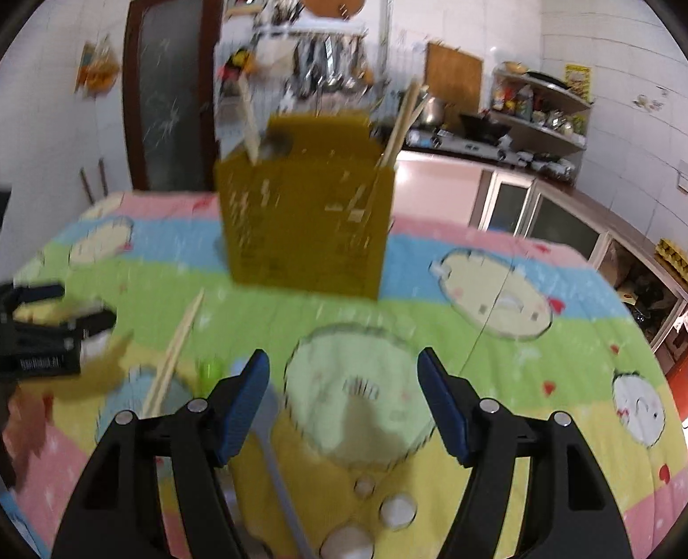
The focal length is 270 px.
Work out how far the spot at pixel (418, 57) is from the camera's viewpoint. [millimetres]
1188
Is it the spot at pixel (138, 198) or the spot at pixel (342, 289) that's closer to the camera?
spot at pixel (342, 289)
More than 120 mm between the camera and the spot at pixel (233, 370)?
yes
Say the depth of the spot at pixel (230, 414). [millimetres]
72
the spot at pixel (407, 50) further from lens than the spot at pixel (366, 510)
yes
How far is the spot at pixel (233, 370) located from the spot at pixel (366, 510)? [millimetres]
135
